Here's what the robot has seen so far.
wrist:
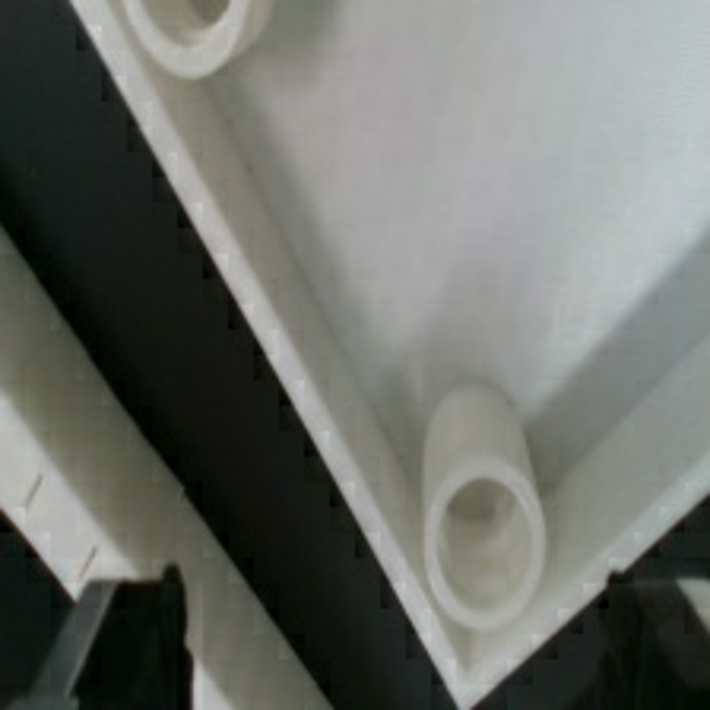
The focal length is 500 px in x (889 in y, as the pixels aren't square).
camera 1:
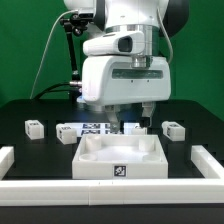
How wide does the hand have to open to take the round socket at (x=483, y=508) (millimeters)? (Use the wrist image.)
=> Roughly 31 mm
